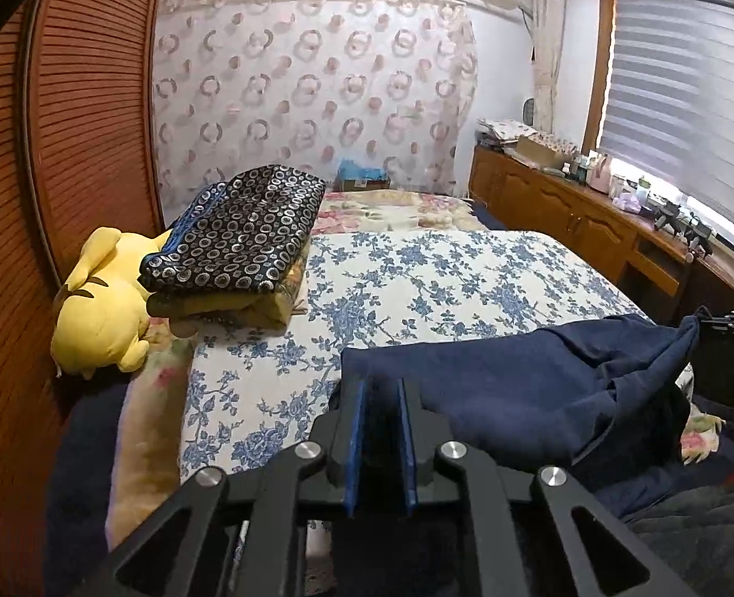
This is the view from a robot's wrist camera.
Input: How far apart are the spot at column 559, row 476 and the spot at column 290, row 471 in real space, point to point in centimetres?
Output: 6.4 centimeters
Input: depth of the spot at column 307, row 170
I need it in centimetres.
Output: 207.0 centimeters
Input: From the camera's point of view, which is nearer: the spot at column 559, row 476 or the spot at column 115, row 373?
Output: the spot at column 559, row 476
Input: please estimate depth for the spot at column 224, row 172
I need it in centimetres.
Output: 192.4 centimeters
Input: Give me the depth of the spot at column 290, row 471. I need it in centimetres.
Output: 6.7 centimeters
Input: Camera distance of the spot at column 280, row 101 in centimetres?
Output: 176.4 centimeters
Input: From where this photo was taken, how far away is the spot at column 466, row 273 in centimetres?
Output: 48.1 centimeters
